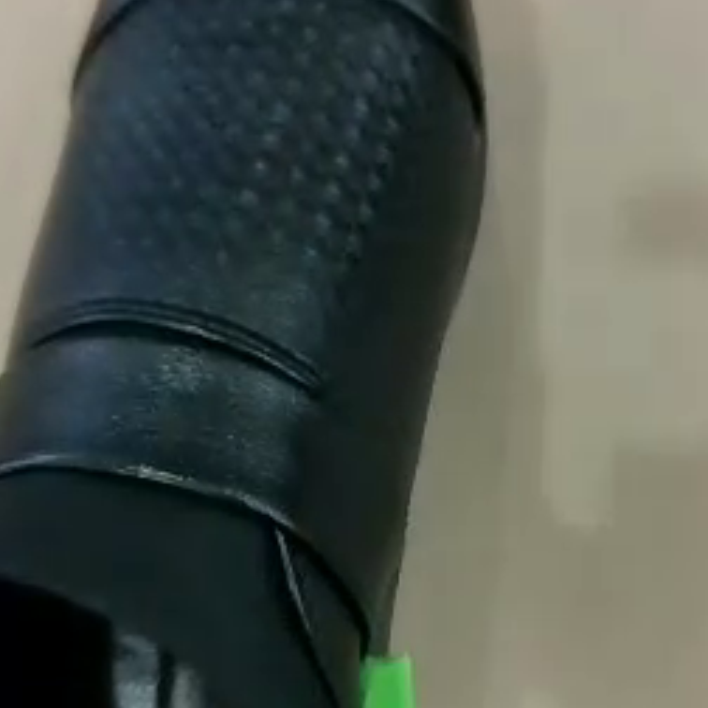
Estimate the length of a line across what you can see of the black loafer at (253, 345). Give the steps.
Actual size ≈ 6.1 cm
Edges: (24, 298), (431, 383)
Size in the image = sqrt((431 - 24)^2 + (383 - 298)^2) = 416 px
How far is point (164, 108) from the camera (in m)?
0.145
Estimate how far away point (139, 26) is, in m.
0.156
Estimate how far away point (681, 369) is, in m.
0.229
